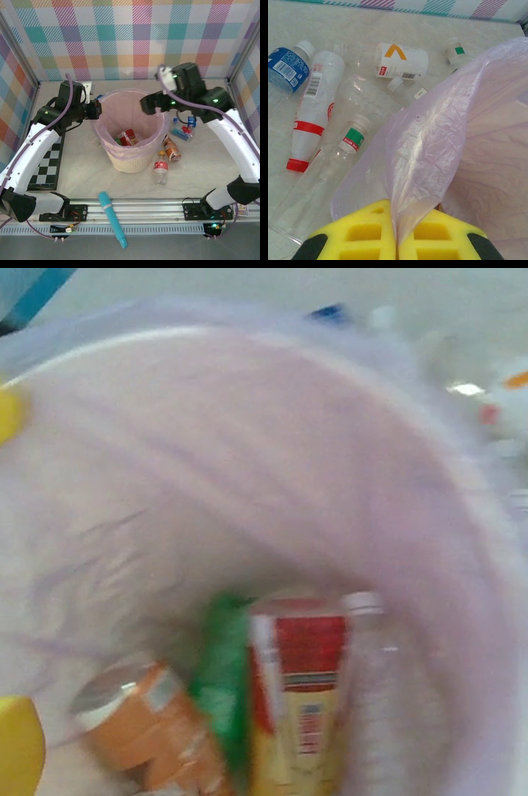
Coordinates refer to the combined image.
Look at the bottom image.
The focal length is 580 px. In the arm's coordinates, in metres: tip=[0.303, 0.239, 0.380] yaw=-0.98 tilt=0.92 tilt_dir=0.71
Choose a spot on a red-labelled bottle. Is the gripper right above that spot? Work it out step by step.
Red-labelled bottle: at (295, 718)
Spot straight below the gripper: (403, 773)
Offset right in the picture ≈ -0.063 m
Offset up in the picture ≈ 0.030 m
Picture right, in the arm's axes = (cos(yaw), sin(yaw)) = (cos(-0.98), sin(-0.98)) = (0.557, -0.830)
Picture up, in the arm's axes = (-sin(yaw), cos(yaw)) = (0.830, 0.557)
Move = offset right · picture right + offset up · picture up = -0.063 · (0.557, -0.830) + 0.030 · (0.830, 0.557) = (-0.010, 0.069) m
Target = tip + move = (0.303, 0.239) + (-0.010, 0.069) = (0.293, 0.308) m
Distance to move = √((-0.010)² + 0.069²) = 0.070 m
Lined up (within 0.02 m)? 0.070 ≥ 0.02, so no
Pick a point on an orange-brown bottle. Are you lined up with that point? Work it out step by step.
Orange-brown bottle: at (156, 756)
Spot straight below the gripper: (403, 773)
Offset right in the picture ≈ -0.140 m
Offset up in the picture ≈ 0.008 m
Picture right, in the arm's axes = (cos(yaw), sin(yaw)) = (cos(-0.98), sin(-0.98)) = (0.557, -0.830)
Picture up, in the arm's axes = (-sin(yaw), cos(yaw)) = (0.830, 0.557)
Move = offset right · picture right + offset up · picture up = -0.140 · (0.557, -0.830) + 0.008 · (0.830, 0.557) = (-0.071, 0.121) m
Target = tip + move = (0.303, 0.239) + (-0.071, 0.121) = (0.232, 0.360) m
Distance to move = √((-0.071)² + 0.121²) = 0.140 m
Lined up (within 0.02 m)? 0.140 ≥ 0.02, so no
